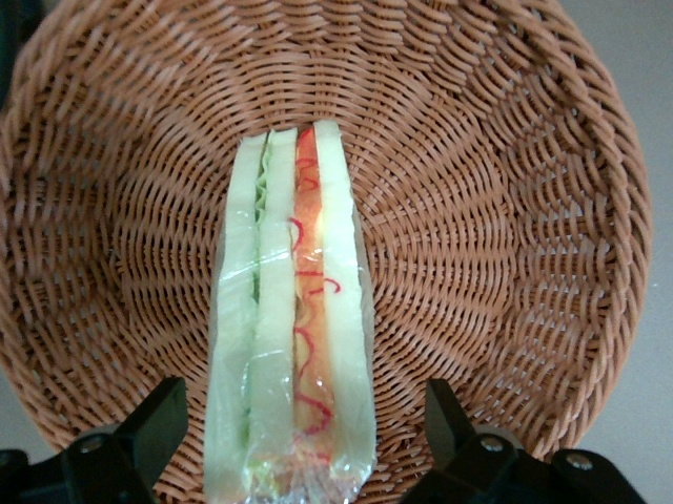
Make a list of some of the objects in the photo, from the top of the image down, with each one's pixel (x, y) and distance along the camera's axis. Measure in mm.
- brown wicker basket: [496, 166], 211 mm
- plastic wrapped sandwich: [290, 418], 116 mm

